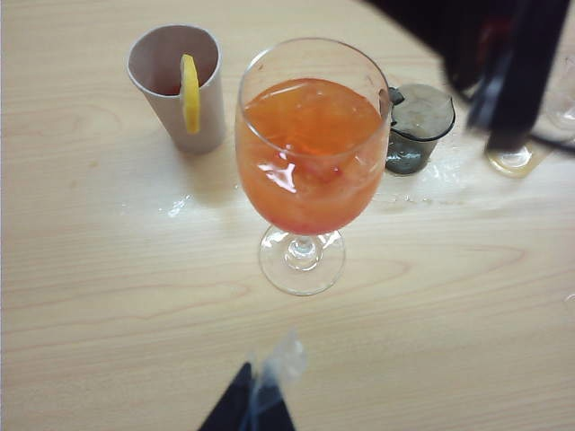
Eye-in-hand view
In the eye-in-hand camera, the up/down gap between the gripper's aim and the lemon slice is 2.2 cm up.
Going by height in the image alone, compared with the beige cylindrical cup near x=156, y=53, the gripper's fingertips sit lower.
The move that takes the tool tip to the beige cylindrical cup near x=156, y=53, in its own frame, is 10.9 cm left, 3.3 cm up and 29.8 cm forward.
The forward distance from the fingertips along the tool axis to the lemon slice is 21.9 cm.
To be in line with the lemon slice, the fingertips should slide 6.3 cm left.
